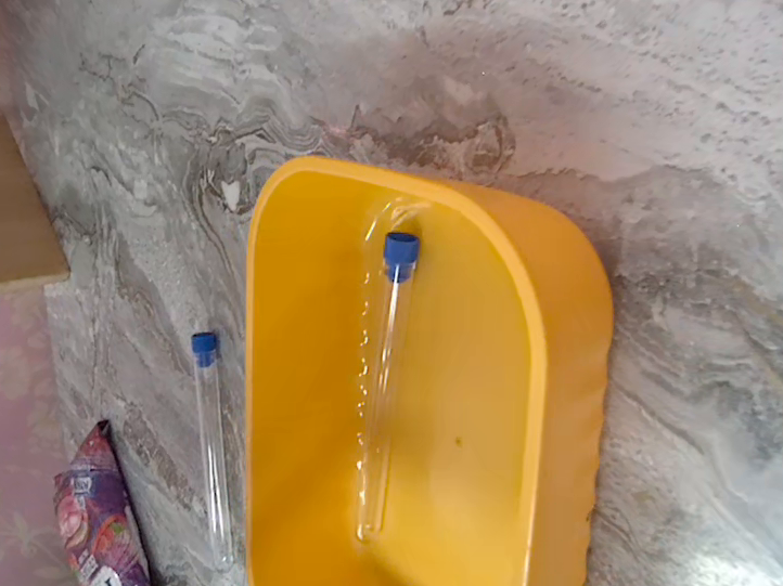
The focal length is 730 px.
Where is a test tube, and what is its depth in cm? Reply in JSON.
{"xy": [403, 246], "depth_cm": 33.4}
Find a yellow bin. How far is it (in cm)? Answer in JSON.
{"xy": [504, 350], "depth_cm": 31.1}
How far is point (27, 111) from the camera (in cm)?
71.5
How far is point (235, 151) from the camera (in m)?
0.45
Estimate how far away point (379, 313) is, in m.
0.36
